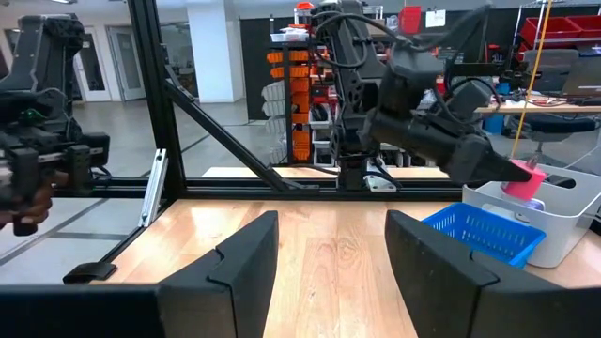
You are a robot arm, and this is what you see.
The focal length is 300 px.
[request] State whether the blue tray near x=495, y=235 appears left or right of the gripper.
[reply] Right
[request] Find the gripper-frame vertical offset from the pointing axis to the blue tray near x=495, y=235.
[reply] 16.9 cm down
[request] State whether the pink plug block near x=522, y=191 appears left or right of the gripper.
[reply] Right
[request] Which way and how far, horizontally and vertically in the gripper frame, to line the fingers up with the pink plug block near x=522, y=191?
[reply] 28.1 cm right and 11.1 cm down
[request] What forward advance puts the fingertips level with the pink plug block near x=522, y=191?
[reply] 26.8 cm
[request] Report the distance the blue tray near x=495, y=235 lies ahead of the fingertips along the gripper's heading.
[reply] 25.3 cm
